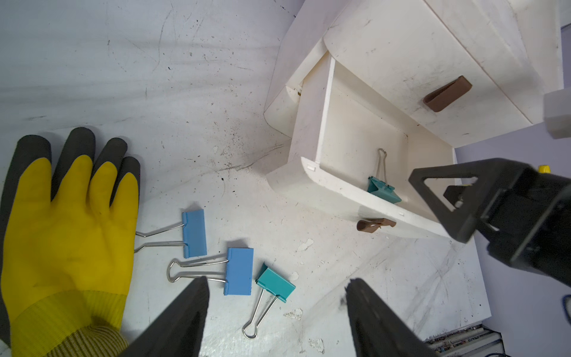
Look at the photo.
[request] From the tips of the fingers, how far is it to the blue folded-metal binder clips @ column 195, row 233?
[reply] The gap is 18.0 centimetres.
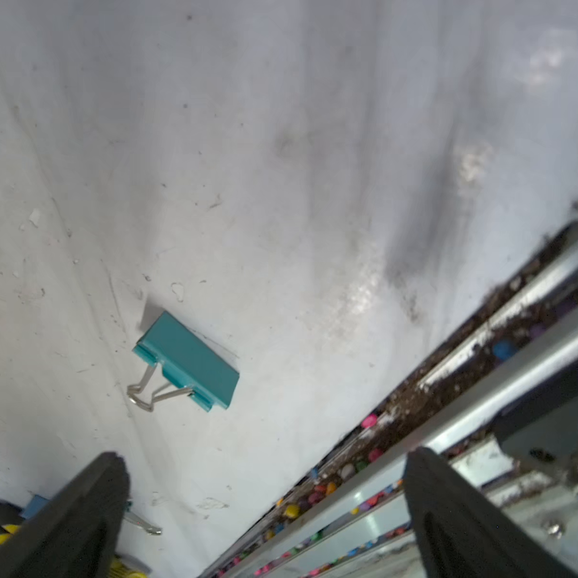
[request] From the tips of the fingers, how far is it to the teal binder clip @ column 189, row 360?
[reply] The gap is 7.2 centimetres.
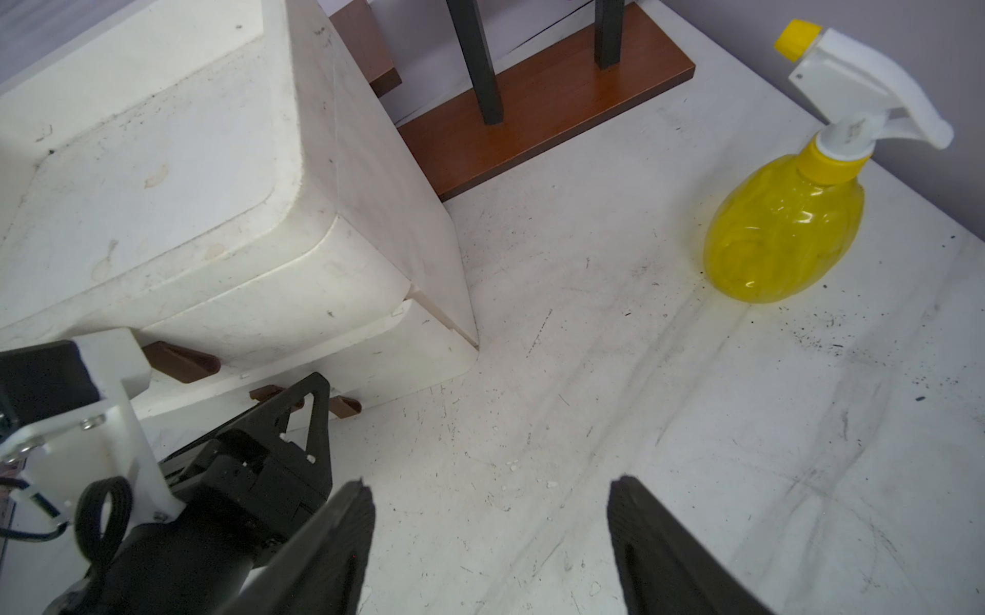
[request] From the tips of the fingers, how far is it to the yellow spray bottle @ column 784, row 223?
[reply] The gap is 27.2 centimetres.
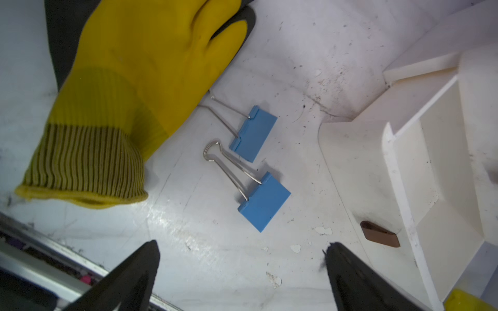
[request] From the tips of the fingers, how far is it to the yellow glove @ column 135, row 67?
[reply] The gap is 14.0 centimetres.
